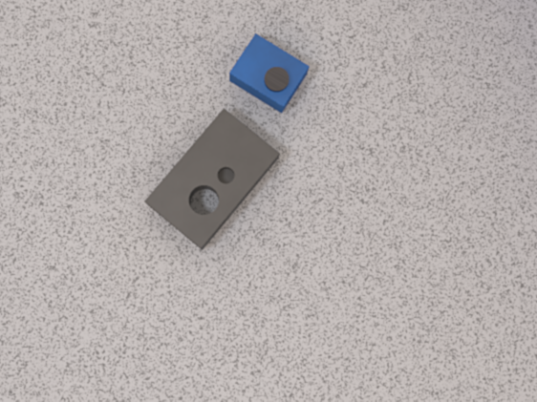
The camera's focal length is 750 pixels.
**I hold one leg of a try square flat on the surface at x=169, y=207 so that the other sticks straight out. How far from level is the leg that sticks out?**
About 90°.

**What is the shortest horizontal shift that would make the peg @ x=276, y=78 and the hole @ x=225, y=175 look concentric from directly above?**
About 12.3 centimeters.

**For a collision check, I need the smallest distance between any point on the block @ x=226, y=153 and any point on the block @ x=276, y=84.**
About 3.8 centimeters.

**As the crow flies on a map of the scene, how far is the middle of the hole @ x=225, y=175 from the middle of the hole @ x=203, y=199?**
About 3.7 centimeters.

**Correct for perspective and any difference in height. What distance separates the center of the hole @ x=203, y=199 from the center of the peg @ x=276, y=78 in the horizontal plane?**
About 15.9 centimeters.

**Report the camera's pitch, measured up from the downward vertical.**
About 7°.

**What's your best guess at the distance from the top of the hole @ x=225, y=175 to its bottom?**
About 1.4 centimeters.

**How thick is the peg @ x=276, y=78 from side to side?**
About 2.8 centimeters.

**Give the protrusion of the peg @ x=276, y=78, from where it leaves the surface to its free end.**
About 0.6 centimeters.

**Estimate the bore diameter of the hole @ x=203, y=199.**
About 3.3 centimeters.

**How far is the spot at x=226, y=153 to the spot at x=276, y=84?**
About 9.5 centimeters.

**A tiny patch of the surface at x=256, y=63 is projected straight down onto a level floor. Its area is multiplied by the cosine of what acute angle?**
About 0°.

